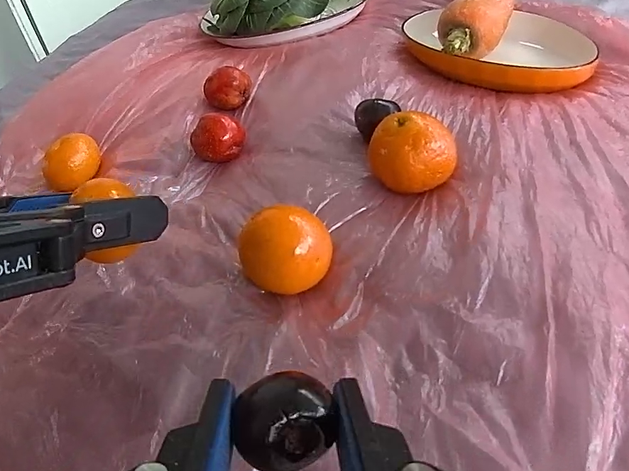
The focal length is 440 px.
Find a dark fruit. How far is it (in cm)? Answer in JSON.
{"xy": [285, 421], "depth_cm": 10.6}
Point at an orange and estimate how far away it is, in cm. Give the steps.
Position in the image: (285, 248)
Endpoints: (238, 250), (332, 250)
Size in pixels = 332 − 238 = 94 px
Physical size ≈ 4.1 cm
Distance from the camera = focal length × physical size / size in pixels = 440 × 4.1 / 94 = 19.2 cm
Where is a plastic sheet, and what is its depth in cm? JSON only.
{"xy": [561, 318], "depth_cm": 14.3}
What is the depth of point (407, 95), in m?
0.269
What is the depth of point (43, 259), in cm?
10.9
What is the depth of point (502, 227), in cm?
17.8
